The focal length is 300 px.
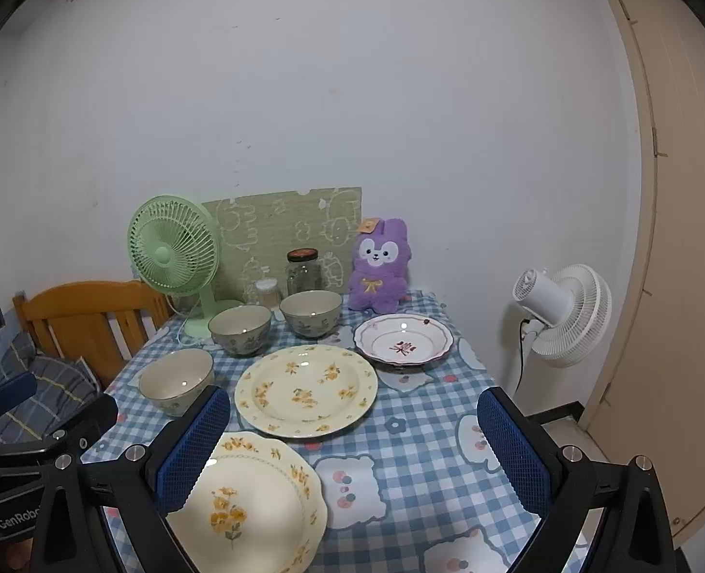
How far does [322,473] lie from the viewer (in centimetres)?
29.5

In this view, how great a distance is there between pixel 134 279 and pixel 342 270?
2.073ft

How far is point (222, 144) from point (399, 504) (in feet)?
2.597

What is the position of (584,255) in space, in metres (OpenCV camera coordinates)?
(0.798, -0.120, 0.798)

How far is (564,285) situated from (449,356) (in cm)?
46.5

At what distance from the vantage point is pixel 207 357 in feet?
1.329

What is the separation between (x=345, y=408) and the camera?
1.184 feet

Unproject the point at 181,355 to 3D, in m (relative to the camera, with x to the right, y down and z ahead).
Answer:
(-0.278, 0.108, 0.418)

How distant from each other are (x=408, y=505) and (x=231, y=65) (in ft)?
3.035

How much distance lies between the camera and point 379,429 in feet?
1.171

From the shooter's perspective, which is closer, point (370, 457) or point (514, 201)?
point (370, 457)

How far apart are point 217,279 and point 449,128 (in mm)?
727

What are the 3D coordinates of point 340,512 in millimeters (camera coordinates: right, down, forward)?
(-13, 233, 244)

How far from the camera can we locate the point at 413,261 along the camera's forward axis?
0.774m

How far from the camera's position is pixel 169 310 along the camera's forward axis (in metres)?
0.746

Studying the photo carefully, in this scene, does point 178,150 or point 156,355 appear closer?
point 156,355

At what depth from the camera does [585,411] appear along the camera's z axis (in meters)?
0.985

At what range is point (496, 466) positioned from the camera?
27.5 cm

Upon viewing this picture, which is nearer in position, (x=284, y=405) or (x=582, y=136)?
(x=284, y=405)

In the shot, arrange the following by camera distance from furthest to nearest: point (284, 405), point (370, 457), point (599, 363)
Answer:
point (599, 363), point (284, 405), point (370, 457)

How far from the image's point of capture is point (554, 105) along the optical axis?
625mm

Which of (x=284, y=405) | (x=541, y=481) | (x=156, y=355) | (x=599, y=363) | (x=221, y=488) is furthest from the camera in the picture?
(x=599, y=363)

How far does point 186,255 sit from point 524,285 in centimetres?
77.0
